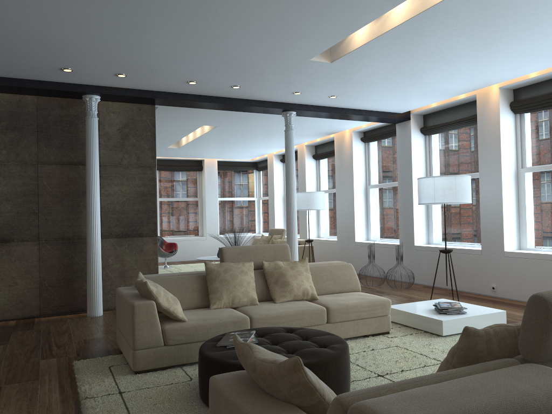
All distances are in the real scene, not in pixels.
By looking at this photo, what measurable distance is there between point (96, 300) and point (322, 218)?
6.68 meters

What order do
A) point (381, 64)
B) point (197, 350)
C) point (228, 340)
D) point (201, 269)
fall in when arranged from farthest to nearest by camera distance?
point (201, 269) → point (381, 64) → point (197, 350) → point (228, 340)

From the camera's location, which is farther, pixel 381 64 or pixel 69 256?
pixel 69 256

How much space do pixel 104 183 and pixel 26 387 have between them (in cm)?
348

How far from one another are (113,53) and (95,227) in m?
2.35

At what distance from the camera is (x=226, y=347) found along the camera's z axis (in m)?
3.27

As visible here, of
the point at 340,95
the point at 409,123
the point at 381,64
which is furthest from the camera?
the point at 409,123

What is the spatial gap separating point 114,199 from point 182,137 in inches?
156

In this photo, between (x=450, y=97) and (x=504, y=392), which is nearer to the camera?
(x=504, y=392)

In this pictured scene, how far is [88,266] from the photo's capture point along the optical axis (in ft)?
20.5

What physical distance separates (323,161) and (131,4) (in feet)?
27.2

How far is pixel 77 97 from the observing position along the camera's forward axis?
6387mm

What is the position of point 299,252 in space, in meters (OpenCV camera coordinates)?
(0.53, 0.99, 10.47)

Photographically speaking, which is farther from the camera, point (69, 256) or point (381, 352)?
point (69, 256)

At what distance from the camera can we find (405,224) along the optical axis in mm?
8623

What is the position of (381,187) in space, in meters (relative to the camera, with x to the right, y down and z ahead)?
(2.15, -0.40, 9.74)

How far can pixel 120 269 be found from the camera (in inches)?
263

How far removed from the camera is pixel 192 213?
1441 centimetres

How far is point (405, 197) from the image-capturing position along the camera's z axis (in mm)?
8594

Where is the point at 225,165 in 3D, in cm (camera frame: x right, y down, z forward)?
(-156, -128, 1482)

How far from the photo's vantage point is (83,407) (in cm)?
315

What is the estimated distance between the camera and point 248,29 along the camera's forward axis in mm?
4473

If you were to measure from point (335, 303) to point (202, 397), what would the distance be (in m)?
1.88
